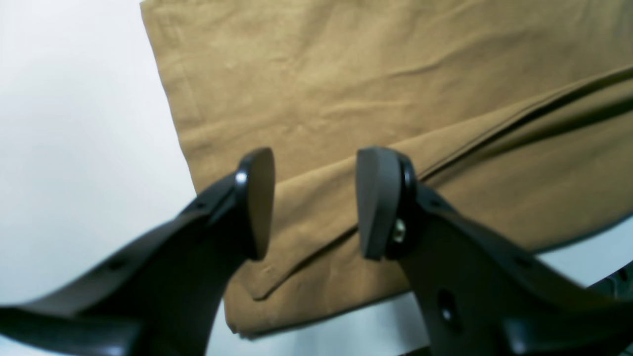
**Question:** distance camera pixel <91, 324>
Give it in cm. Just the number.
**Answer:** 4.2

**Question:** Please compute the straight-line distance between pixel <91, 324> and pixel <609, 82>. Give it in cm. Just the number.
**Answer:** 30.3

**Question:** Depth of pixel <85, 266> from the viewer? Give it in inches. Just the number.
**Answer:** 7.9

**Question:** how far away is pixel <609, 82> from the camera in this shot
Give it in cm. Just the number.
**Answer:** 19.1

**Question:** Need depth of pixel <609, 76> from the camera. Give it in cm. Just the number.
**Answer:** 19.2

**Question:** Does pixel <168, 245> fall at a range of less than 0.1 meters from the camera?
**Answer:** Yes.

